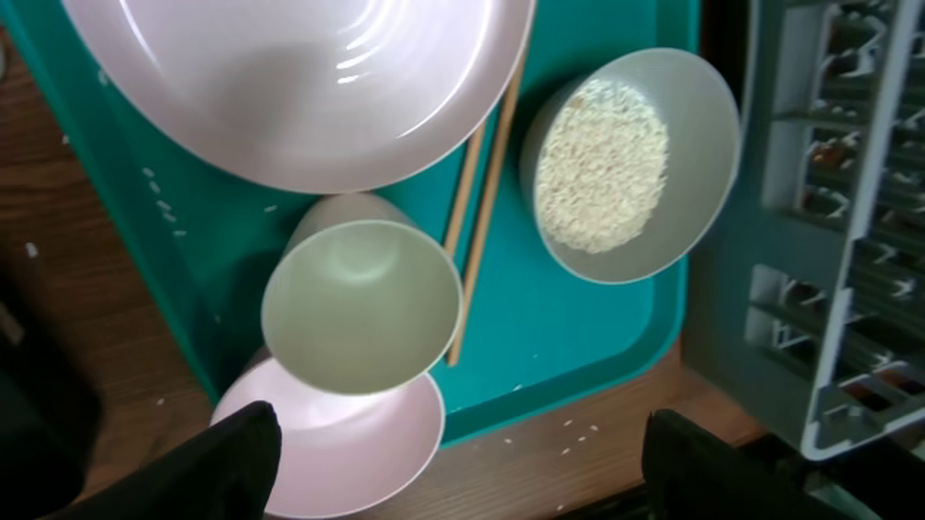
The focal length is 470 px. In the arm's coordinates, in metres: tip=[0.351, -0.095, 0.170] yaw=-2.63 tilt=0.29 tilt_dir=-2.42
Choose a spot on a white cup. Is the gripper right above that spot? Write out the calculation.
White cup: pixel (362, 311)
Going straight down, the gripper lands at: (374, 202)
Error right in the picture: about -0.013 m
Error up in the picture: about -0.043 m
Picture right, in the arm's axes = (cos(yaw), sin(yaw)) = (cos(-2.63), sin(-2.63)) = (-0.872, -0.490)
Picture up, in the arm's axes = (-sin(yaw), cos(yaw)) = (0.490, -0.872)
Move = error right * picture right + error up * picture up = -0.013 * (-0.872, -0.490) + (-0.043) * (0.490, -0.872) = (-0.010, 0.044) m
Target = tip + move = (0.351, -0.095) + (-0.010, 0.044) = (0.341, -0.051) m
Length of the move = sqrt((-0.010)^2 + 0.044^2) = 0.045 m
Lined up (within 0.02 m)? 0.045 >= 0.02, so no
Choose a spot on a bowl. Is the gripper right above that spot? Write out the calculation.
Bowl: pixel (682, 85)
Going straight down, the gripper lands at: (374, 202)
Error right in the picture: about 0.160 m
Error up in the picture: about 0.058 m
Picture right, in the arm's axes = (cos(yaw), sin(yaw)) = (cos(-2.63), sin(-2.63)) = (-0.872, -0.490)
Picture up, in the arm's axes = (-sin(yaw), cos(yaw)) = (0.490, -0.872)
Move = error right * picture right + error up * picture up = 0.160 * (-0.872, -0.490) + 0.058 * (0.490, -0.872) = (-0.111, -0.129) m
Target = tip + move = (0.351, -0.095) + (-0.111, -0.129) = (0.240, -0.224) m
Length of the move = sqrt((-0.111)^2 + (-0.129)^2) = 0.170 m
Lined up (within 0.02 m)? 0.170 >= 0.02, so no
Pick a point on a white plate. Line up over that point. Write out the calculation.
White plate: pixel (323, 94)
Going straight down, the gripper lands at: (374, 202)
Error right in the picture: about -0.020 m
Error up in the picture: about 0.054 m
Picture right, in the arm's axes = (cos(yaw), sin(yaw)) = (cos(-2.63), sin(-2.63)) = (-0.872, -0.490)
Picture up, in the arm's axes = (-sin(yaw), cos(yaw)) = (0.490, -0.872)
Move = error right * picture right + error up * picture up = -0.020 * (-0.872, -0.490) + 0.054 * (0.490, -0.872) = (0.044, -0.037) m
Target = tip + move = (0.351, -0.095) + (0.044, -0.037) = (0.395, -0.132) m
Length of the move = sqrt(0.044^2 + (-0.037)^2) = 0.057 m
Lined up before moving (within 0.02 m)? 0.057 >= 0.02, so no
